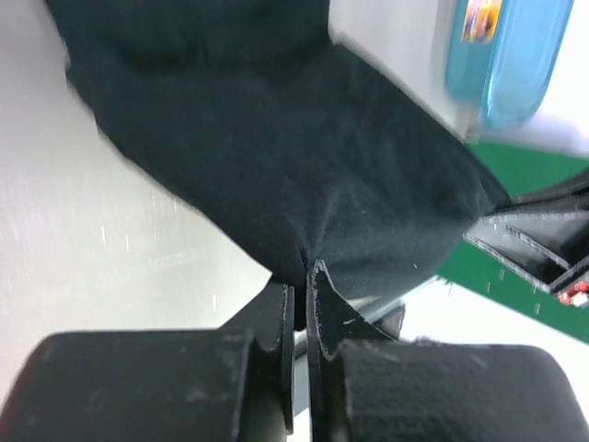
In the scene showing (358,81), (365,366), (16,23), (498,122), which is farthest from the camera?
(498,122)

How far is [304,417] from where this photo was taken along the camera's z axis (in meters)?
0.569

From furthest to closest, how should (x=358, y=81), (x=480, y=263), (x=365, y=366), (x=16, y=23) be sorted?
(x=480, y=263), (x=358, y=81), (x=16, y=23), (x=365, y=366)

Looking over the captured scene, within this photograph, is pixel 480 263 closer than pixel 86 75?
No

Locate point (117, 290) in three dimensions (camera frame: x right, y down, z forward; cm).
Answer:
(-15.9, 6.0, 31.1)

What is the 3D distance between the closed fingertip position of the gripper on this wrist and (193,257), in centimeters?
23.0

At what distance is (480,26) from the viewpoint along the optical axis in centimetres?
49.2

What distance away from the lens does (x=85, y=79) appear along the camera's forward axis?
0.769ft

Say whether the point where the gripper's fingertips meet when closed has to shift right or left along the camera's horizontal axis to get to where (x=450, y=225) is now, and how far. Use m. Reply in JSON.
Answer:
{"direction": "right", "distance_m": 0.105}

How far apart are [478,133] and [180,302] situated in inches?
24.15

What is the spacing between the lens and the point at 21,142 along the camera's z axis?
0.235m

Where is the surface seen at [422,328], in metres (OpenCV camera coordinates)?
(0.286, 0.247, 0.828)

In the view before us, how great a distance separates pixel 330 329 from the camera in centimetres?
7.8

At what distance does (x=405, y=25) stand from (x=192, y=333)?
1.681ft

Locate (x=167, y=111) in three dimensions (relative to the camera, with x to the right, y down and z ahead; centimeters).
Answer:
(-9.0, -7.5, 24.3)

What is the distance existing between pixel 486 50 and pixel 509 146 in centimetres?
20.1

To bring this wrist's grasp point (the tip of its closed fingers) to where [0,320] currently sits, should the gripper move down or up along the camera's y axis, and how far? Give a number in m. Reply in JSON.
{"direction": "down", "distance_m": 0.053}

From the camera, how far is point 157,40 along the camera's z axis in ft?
0.837

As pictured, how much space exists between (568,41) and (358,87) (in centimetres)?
53.0

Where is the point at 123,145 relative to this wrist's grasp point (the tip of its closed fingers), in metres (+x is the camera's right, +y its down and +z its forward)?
(-0.118, -0.070, 0.089)

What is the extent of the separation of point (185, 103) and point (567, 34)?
68.4cm

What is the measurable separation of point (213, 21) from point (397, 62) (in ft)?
0.903

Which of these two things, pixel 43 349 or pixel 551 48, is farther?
pixel 551 48

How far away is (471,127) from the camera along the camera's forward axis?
26.12 inches

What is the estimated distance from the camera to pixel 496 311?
0.804 meters

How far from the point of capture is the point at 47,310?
278mm

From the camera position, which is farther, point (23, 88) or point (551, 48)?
point (551, 48)
